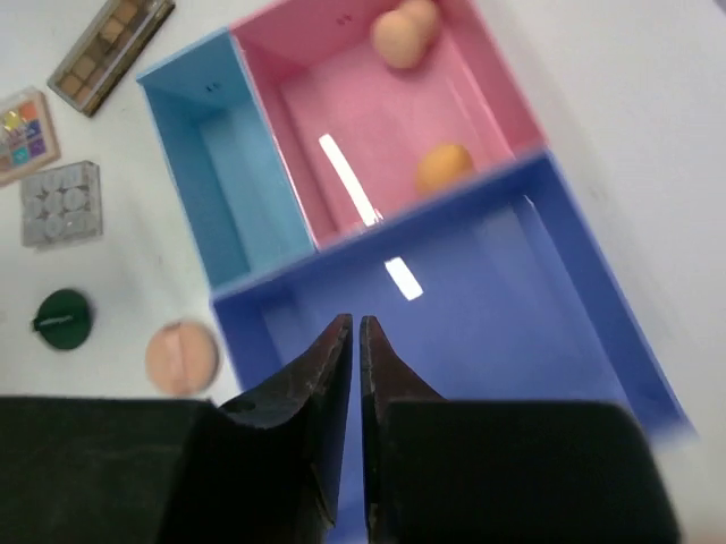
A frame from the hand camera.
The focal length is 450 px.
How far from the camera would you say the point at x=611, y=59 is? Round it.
Around 13 in.
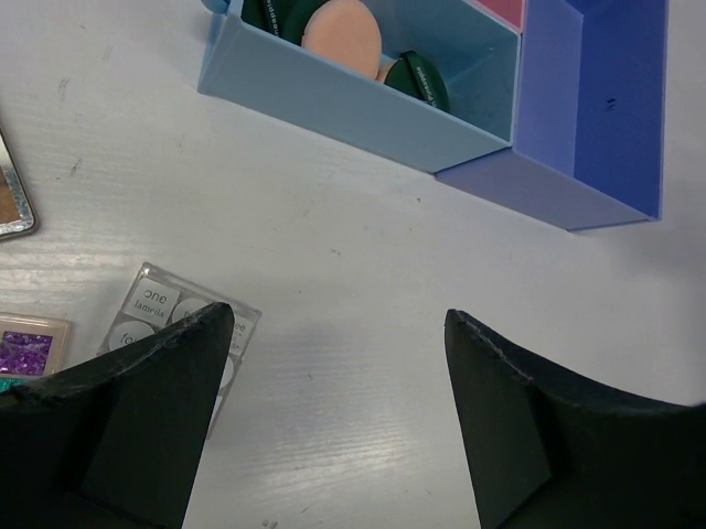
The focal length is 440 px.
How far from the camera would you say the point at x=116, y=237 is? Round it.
Around 8 in.
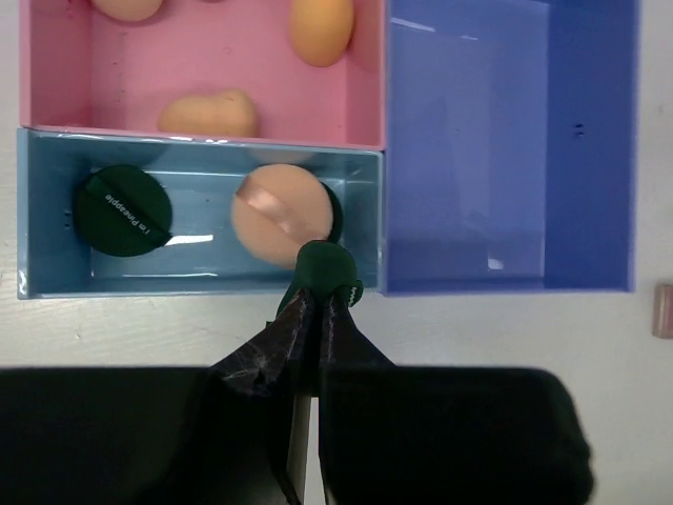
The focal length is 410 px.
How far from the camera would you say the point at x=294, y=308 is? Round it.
Around 5 in.
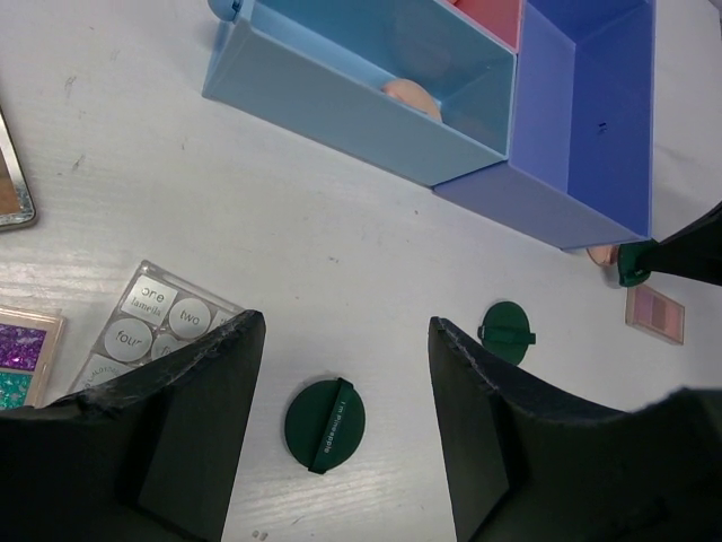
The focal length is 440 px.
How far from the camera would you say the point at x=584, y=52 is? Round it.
Around 17 in.
